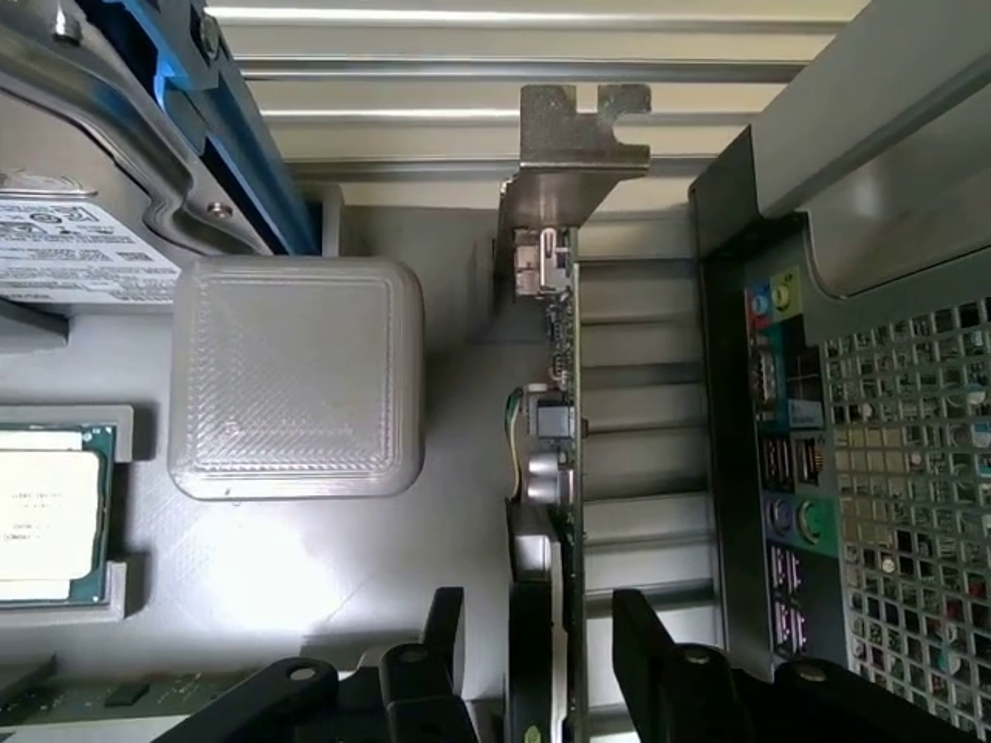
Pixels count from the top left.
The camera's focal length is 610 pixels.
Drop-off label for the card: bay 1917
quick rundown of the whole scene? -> A wrist camera looks down on computer parts over a grey surface, with a circuit card standing on edge between two black gripper fingers. On the left are a metal drive with a white label in a blue-edged holder, a processor in a grey holder and a grey square object with rounded corners. On the right is a case with coloured ports and a metal mesh panel, and there's ribbed metal behind and beside the card.
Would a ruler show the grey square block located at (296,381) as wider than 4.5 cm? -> No
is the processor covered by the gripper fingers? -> No, the processor is off to the left, clear of the fingers.
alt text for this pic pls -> A black gripper straddles a circuit card with a metal bracket, with other computer parts around it.
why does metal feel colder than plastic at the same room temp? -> Metal conducts heat away from your skin faster than plastic does.
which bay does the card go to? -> Bay 1917
